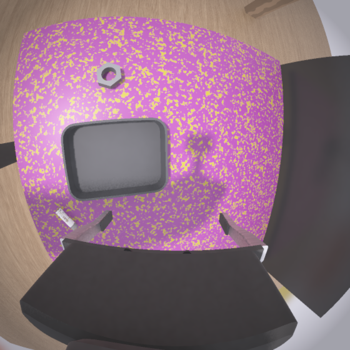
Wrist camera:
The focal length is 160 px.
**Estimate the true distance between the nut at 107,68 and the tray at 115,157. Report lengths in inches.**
Approximately 6.0 inches.

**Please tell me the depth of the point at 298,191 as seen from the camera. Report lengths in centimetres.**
Approximately 41.5 centimetres.

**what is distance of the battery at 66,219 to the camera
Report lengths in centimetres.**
Approximately 24.6 centimetres.

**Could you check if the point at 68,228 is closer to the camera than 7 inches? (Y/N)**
N.

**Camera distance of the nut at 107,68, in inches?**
Approximately 8.2 inches.

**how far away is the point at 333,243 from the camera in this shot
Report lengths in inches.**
Approximately 11.0 inches.

